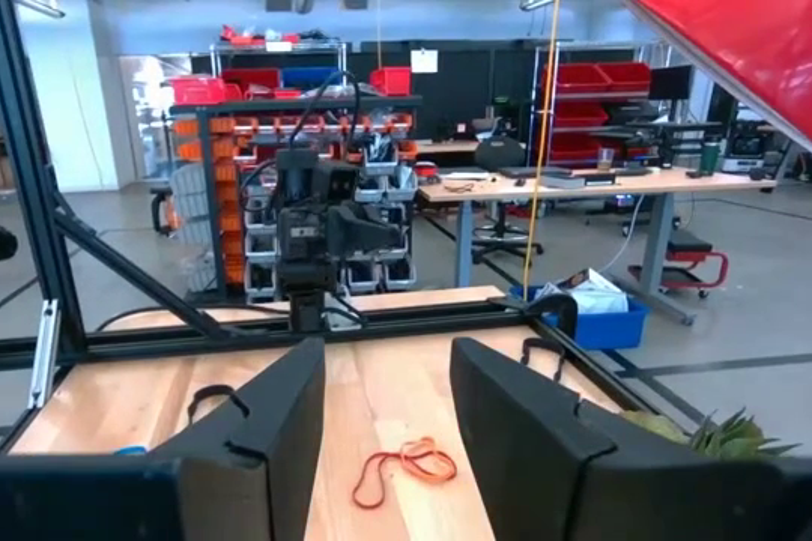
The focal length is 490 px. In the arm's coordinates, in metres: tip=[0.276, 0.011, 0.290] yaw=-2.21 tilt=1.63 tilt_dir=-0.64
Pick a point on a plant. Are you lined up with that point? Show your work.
Plant: pixel (733, 441)
Going straight down, the gripper lands: below the picture
Gap right in the picture ≈ 0.280 m
Gap up in the picture ≈ 0.214 m
Picture right, in the arm's axes = (cos(yaw), sin(yaw)) = (cos(-2.21), sin(-2.21)) = (-0.597, -0.803)
Picture up, in the arm's axes = (-sin(yaw), cos(yaw)) = (0.803, -0.597)
Move = gap right · picture right + gap up · picture up = 0.280 · (-0.597, -0.803) + 0.214 · (0.803, -0.597) = (0.005, -0.353) m
New position = tip + move = (0.276, 0.011) + (0.005, -0.353) = (0.281, -0.342) m
Distance to move = √(0.005² + (-0.353)²) = 0.353 m
Lined up (within 0.02 m)? 0.353 ≥ 0.02, so no
